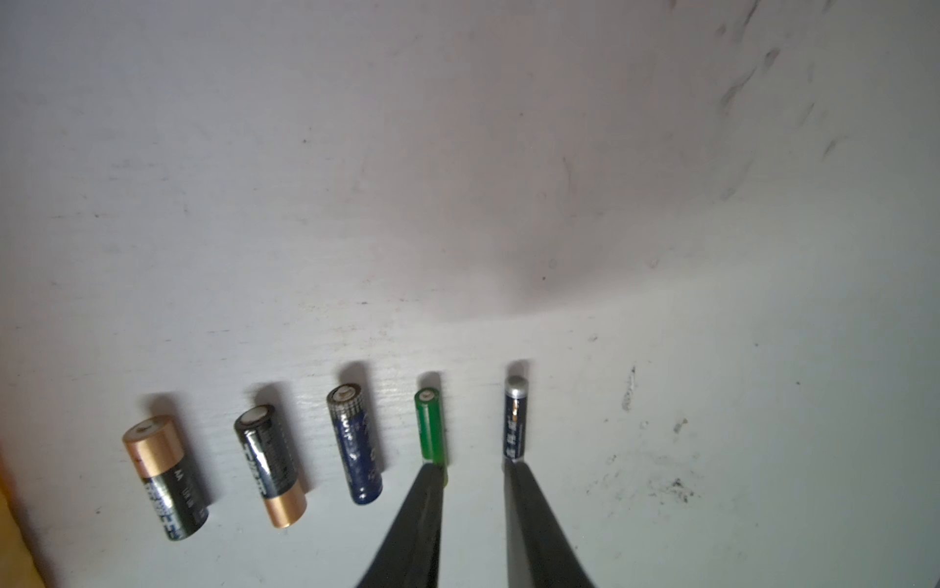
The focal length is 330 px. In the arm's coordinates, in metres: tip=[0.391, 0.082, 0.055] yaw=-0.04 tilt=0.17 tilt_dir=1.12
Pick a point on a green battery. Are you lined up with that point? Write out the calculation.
Green battery: at (429, 395)
Going straight down, the gripper lands at: (463, 388)
Error right in the picture ≈ -0.014 m
Error up in the picture ≈ 0.001 m
Picture right, in the arm's axes = (cos(yaw), sin(yaw)) = (cos(-0.04), sin(-0.04)) = (0.999, -0.040)
Picture up, in the arm's axes = (-sin(yaw), cos(yaw)) = (0.040, 0.999)
Move = error right · picture right + error up · picture up = -0.014 · (0.999, -0.040) + 0.001 · (0.040, 0.999) = (-0.014, 0.002) m
Goal = tip + move = (0.391, 0.082) + (-0.014, 0.002) = (0.377, 0.084) m
Distance to move = √((-0.014)² + 0.002²) = 0.014 m
Lined up (within 0.02 m)? 0.014 < 0.02, so yes
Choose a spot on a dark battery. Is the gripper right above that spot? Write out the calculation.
Dark battery: at (344, 401)
Going straight down, the gripper lands at: (463, 388)
Error right in the picture ≈ -0.045 m
Error up in the picture ≈ 0.004 m
Picture right, in the arm's axes = (cos(yaw), sin(yaw)) = (cos(-0.04), sin(-0.04)) = (0.999, -0.040)
Picture up, in the arm's axes = (-sin(yaw), cos(yaw)) = (0.040, 0.999)
Move = error right · picture right + error up · picture up = -0.045 · (0.999, -0.040) + 0.004 · (0.040, 0.999) = (-0.045, 0.006) m
Goal = tip + move = (0.391, 0.082) + (-0.045, 0.006) = (0.346, 0.088) m
Distance to move = √((-0.045)² + 0.006²) = 0.045 m
Lined up (within 0.02 m)? 0.045 ≥ 0.02, so no
